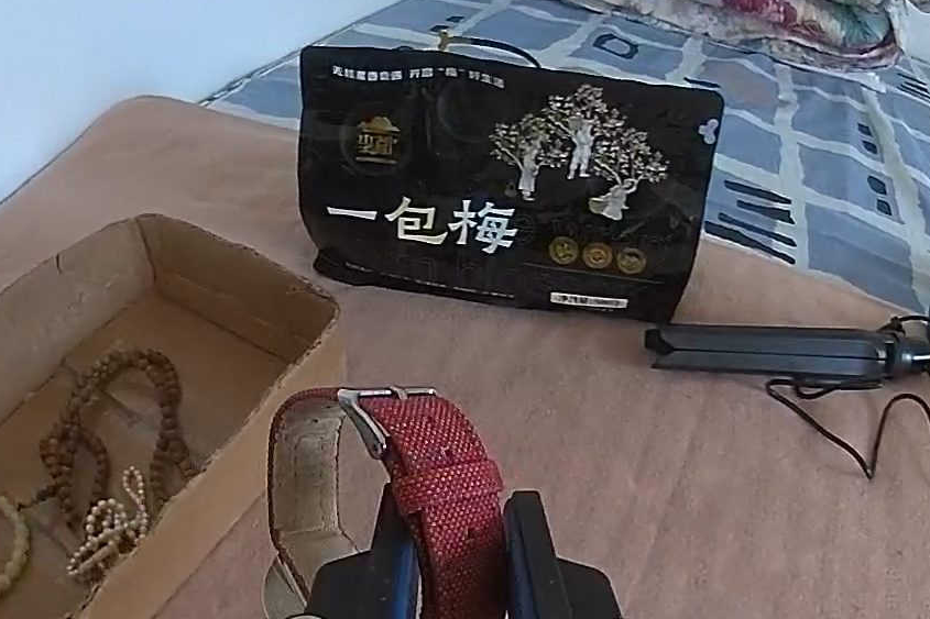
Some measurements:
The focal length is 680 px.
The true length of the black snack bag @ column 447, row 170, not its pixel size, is 23.4 centimetres.
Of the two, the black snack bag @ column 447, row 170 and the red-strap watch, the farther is the black snack bag.
